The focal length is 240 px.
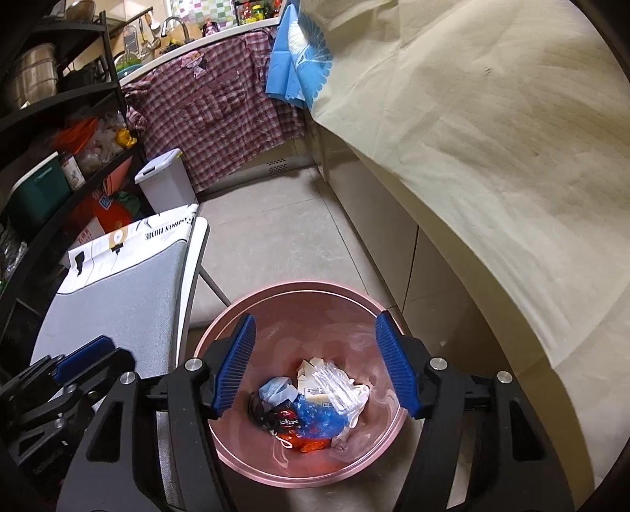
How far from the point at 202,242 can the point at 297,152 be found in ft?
3.17

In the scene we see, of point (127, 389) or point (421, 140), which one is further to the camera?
point (421, 140)

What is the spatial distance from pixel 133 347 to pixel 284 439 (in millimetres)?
260

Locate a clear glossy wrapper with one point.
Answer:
(335,384)

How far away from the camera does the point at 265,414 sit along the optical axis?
32.9cm

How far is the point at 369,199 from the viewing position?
0.47m

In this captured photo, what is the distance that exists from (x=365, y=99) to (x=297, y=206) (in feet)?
2.65

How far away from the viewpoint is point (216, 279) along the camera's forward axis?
768 mm

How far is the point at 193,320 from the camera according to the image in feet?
2.12

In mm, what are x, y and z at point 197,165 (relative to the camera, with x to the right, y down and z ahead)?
(-584, -461, 1043)

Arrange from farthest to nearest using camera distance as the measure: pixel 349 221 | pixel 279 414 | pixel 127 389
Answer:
pixel 349 221, pixel 279 414, pixel 127 389

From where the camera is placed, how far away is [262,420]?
32.0 cm

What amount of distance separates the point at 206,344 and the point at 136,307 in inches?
4.94

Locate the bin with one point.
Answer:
(354, 341)

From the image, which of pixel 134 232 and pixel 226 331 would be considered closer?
pixel 226 331

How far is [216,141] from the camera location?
3.261 ft

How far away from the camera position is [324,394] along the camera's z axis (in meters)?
0.36

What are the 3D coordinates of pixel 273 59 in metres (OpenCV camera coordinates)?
(-0.132, -0.644, 0.579)

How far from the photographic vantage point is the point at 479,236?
3.75 inches
